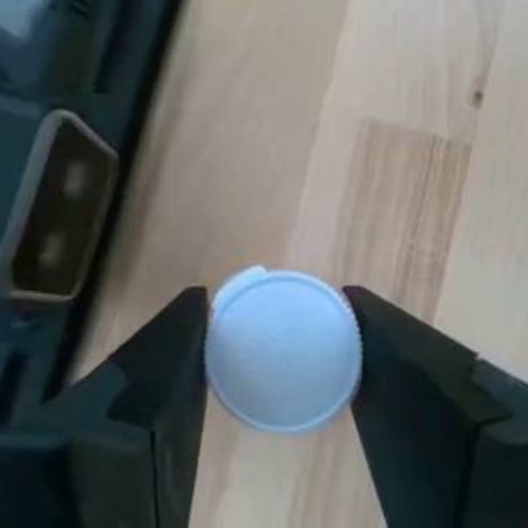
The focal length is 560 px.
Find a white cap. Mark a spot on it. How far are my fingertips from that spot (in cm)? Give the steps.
Where the fingertips would meet: pixel (281, 316), depth ≈ 10.9 cm
White cap: pixel (282, 342), depth ≈ 9.3 cm
Ahead = object depth − fingertip depth = 9.3 − 10.9 = -1.6 cm
Right of the fingertips ≈ -0.1 cm
Down from the fingertips ≈ 0.2 cm
Total distance = √(ahead² + right² + down²) = √((-1.6)² + (-0.1)² + 0.2²) = 1.6 cm
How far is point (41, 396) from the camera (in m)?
0.164
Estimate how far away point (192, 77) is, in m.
0.179
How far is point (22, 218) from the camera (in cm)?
11.6
